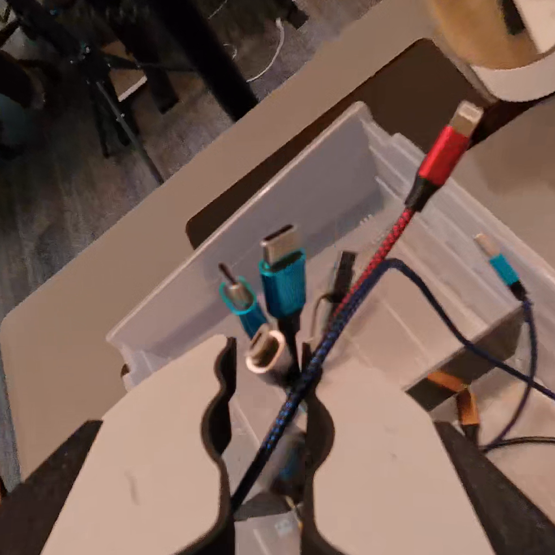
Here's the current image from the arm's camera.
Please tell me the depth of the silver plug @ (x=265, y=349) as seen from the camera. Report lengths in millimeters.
111 mm
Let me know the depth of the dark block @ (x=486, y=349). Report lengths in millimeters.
240 mm
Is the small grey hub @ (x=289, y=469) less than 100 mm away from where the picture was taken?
no
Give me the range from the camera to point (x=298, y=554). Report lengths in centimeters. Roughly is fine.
27 cm
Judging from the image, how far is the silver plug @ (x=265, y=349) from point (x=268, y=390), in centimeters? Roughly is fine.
23 cm
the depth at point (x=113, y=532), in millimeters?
62 mm
